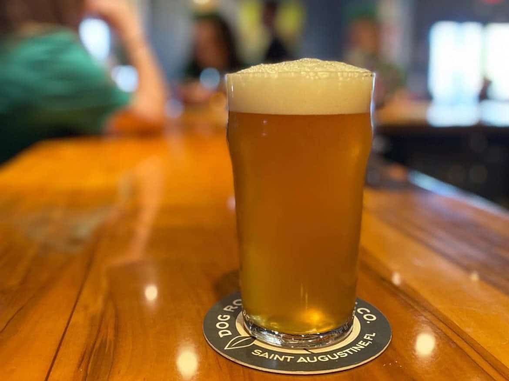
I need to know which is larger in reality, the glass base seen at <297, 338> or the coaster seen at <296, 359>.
coaster

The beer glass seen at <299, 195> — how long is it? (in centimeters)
15.9

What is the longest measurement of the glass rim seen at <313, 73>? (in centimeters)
8.2

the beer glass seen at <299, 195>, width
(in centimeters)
6.9

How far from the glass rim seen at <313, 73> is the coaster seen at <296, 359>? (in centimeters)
15.2

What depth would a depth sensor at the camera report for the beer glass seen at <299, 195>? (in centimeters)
42.4

